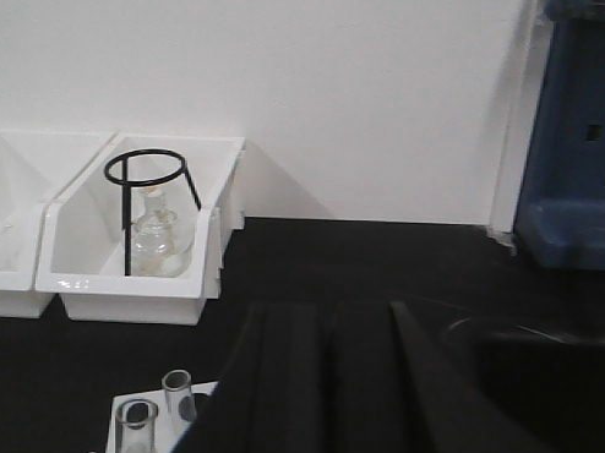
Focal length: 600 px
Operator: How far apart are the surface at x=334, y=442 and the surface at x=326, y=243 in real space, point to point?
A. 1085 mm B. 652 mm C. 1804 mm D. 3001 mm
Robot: B
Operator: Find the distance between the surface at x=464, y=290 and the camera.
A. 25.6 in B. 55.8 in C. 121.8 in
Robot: A
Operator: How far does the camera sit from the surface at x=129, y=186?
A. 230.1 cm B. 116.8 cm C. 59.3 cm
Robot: C
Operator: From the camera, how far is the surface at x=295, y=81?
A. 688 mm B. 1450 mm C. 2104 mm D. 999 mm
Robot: A
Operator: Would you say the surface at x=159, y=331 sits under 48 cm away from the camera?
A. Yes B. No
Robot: B
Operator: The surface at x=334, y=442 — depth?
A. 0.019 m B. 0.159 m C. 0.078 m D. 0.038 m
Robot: C
